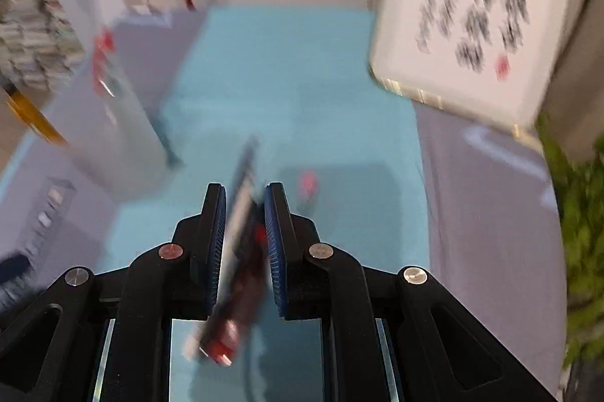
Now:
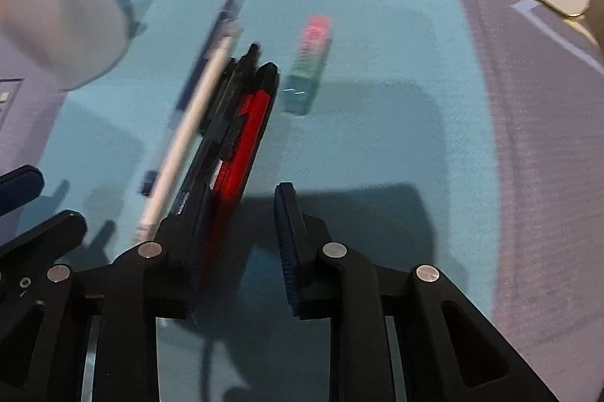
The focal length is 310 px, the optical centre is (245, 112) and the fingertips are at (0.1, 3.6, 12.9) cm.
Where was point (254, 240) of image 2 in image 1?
[263, 303]
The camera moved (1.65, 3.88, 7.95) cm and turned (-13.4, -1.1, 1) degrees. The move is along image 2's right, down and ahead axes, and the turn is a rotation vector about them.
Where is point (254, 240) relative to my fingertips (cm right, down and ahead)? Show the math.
Same point in image 1: (263, 303)
Lens distortion: too large to triangulate
Depth ≈ 12.2 cm
Right of the camera ≈ 0.4 cm
Down from the camera ≈ 5.4 cm
From the fingertips = (right, down, depth) - fingertips = (0.4, 5.4, 12.2) - (0.1, 3.6, 12.9) = (0.3, 1.8, -0.7) cm
If I closed now, would that point be between the fingertips? maybe
